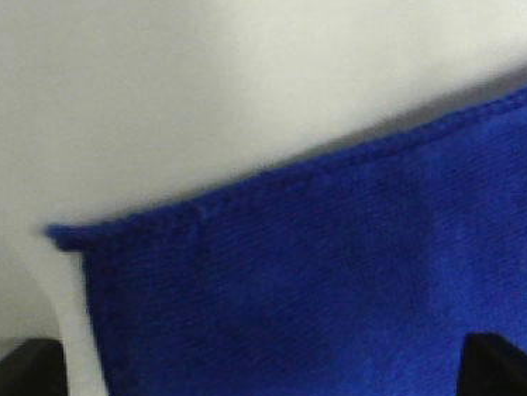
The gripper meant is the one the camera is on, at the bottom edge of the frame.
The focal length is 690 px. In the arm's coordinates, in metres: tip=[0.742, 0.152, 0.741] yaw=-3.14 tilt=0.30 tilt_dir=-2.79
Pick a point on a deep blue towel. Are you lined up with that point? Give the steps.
Deep blue towel: at (282, 316)
Going straight down, the gripper lands at: (237, 351)
Offset right in the image ≈ 0.009 m
Offset up in the image ≈ 0.006 m
Image right, in the arm's axes = (cos(yaw), sin(yaw)) = (cos(-3.14), sin(-3.14)) = (-1.000, -0.002)
Image up, in the arm's axes = (-sin(yaw), cos(yaw)) = (0.002, -1.000)
Move = offset right × image right + offset up × image up = 0.009 × (-1.000, -0.002) + 0.006 × (0.002, -1.000) = (-0.009, -0.006) m
Goal = tip + move = (0.742, 0.152) + (-0.009, -0.006) = (0.733, 0.146) m
Length of the move = √((-0.009)² + (-0.006)²) = 0.011 m
Lined up (within 0.02 m)? 0.011 < 0.02, so yes
